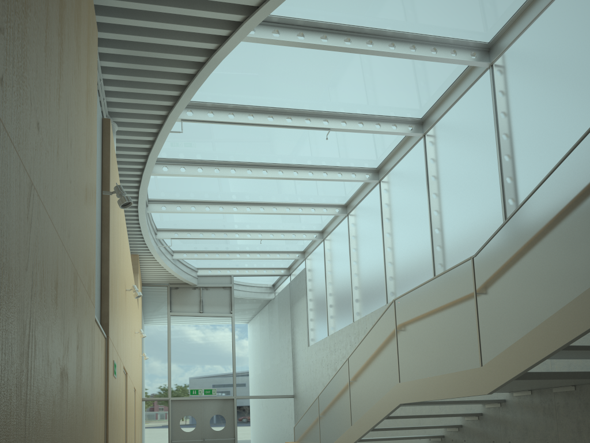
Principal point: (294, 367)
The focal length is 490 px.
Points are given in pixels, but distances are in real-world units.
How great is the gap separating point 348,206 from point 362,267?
1684 millimetres

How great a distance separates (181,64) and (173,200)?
4.83 meters

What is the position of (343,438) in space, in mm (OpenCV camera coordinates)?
(733, 1073, 7458)

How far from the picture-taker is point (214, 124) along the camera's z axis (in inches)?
301

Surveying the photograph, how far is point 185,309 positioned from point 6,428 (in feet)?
47.1

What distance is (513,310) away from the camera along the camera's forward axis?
154 inches

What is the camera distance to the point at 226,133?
26.1ft

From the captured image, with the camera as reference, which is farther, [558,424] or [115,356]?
[558,424]

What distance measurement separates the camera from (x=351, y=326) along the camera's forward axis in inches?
439

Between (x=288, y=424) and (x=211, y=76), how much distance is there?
10.8 meters

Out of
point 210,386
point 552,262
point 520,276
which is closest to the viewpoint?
point 552,262

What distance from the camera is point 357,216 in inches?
429

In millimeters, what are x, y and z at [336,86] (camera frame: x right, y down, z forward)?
(590, -4033, 7010)

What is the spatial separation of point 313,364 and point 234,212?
495 cm

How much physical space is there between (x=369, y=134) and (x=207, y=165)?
2.92 m

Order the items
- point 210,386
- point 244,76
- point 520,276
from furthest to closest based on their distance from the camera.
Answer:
point 210,386 → point 244,76 → point 520,276

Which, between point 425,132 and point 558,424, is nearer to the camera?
point 558,424

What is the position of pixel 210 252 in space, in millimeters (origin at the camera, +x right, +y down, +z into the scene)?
(-2404, -3295, 13939)

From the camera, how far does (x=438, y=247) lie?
25.6 feet

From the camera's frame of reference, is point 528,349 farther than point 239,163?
No

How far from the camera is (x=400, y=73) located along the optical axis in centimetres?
687

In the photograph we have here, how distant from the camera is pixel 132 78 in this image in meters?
5.71

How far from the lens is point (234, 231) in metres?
12.4
